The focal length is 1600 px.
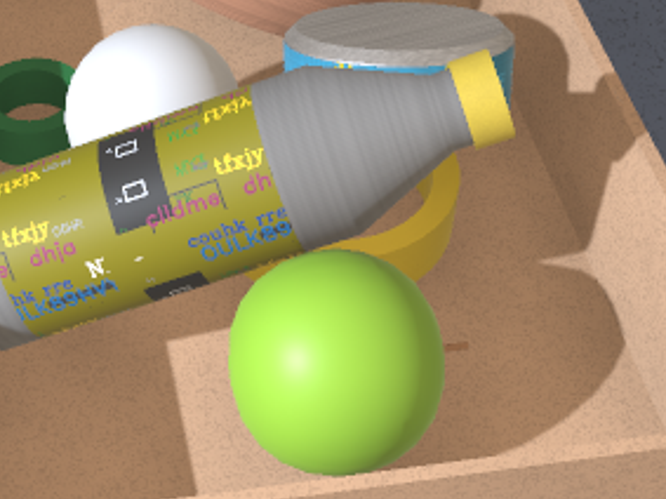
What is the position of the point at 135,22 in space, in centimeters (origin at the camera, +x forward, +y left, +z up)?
(72.1, 8.9, 10.2)

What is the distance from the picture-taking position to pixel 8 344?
539 millimetres

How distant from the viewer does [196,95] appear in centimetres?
57.9

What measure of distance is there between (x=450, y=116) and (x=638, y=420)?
137 millimetres

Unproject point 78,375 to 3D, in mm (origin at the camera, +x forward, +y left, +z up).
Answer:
(579, 92, -46)

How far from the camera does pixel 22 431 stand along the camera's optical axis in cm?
55.9

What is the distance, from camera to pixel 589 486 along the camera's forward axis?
48.9 cm

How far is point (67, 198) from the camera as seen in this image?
0.518 metres

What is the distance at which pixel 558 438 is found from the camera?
1.881 feet

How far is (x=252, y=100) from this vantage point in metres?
0.520

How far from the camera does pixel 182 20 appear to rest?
2.373ft
